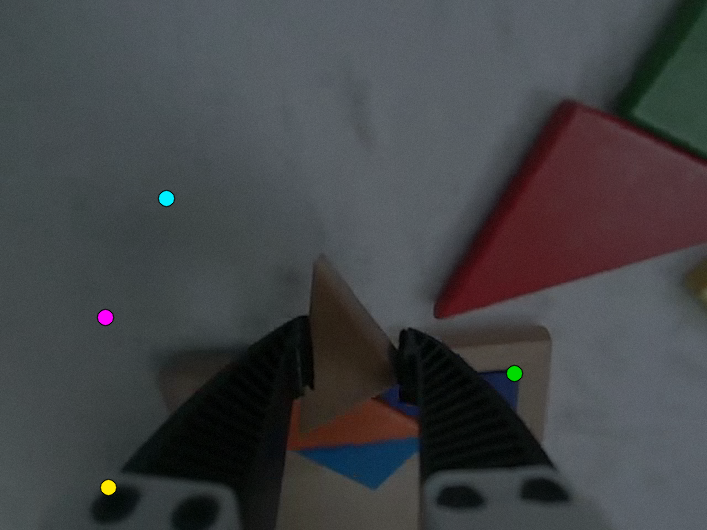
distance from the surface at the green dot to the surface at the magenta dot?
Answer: Roughly 0.124 m.
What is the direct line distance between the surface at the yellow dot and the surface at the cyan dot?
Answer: Roughly 0.081 m.
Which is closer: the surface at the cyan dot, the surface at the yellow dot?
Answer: The surface at the yellow dot.
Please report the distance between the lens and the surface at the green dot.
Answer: Roughly 0.148 m.
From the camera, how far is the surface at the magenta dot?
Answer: Roughly 0.152 m.
